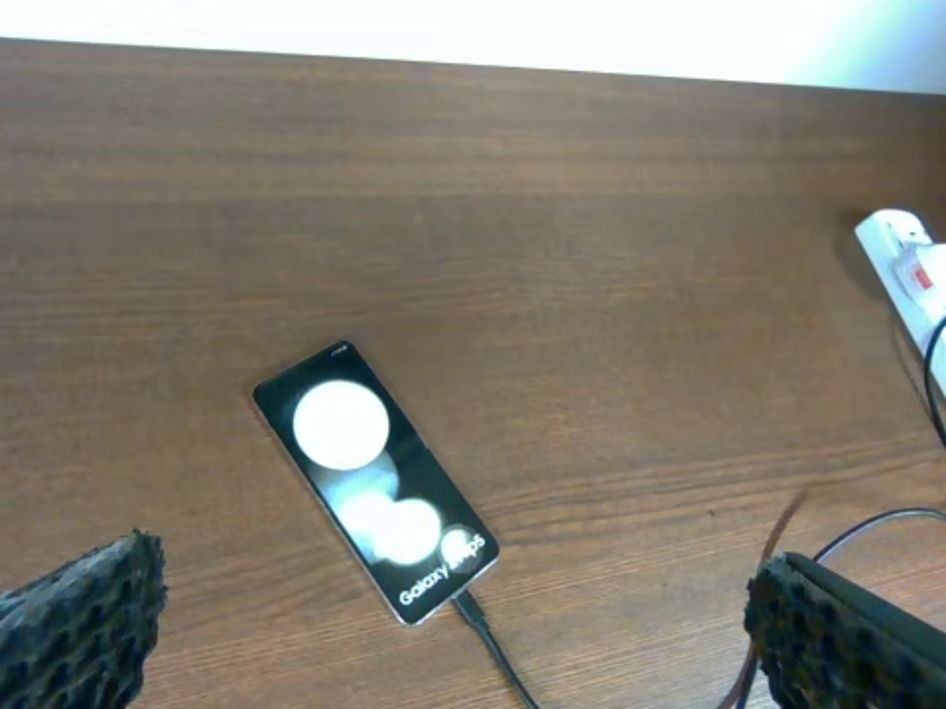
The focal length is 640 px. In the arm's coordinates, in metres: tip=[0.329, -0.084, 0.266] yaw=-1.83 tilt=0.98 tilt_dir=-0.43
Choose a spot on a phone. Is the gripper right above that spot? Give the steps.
Phone: at (405, 518)
Spot straight below the gripper: (336, 670)
Error right in the picture: about 0.032 m
Error up in the picture: about 0.080 m
Picture right, in the arm's axes = (cos(yaw), sin(yaw)) = (cos(-1.83), sin(-1.83)) = (-0.256, -0.967)
Picture up, in the arm's axes = (-sin(yaw), cos(yaw)) = (0.967, -0.256)
Move = error right * picture right + error up * picture up = 0.032 * (-0.256, -0.967) + 0.080 * (0.967, -0.256) = (0.069, -0.051) m
Goal = tip + move = (0.329, -0.084) + (0.069, -0.051) = (0.398, -0.135) m
Length of the move = sqrt(0.069^2 + (-0.051)^2) = 0.086 m
Lined up (within 0.02 m)? 0.086 >= 0.02, so no
